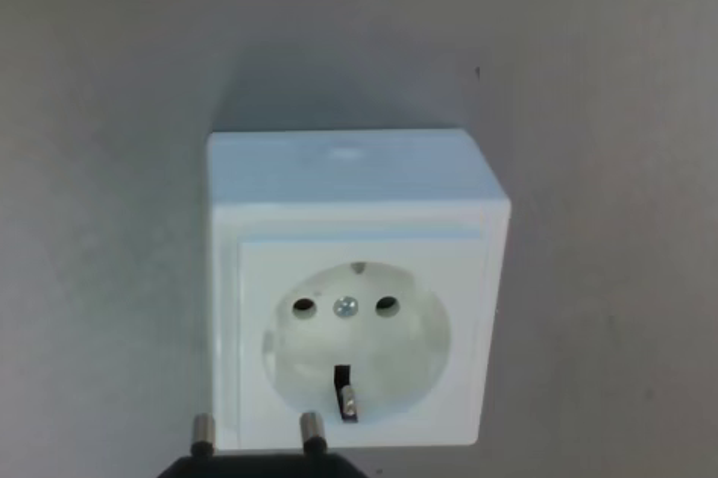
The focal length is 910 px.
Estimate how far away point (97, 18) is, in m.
0.213
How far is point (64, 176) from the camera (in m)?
0.229
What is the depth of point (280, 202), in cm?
18.6
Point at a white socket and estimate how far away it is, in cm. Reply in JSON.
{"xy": [355, 242], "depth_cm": 18.5}
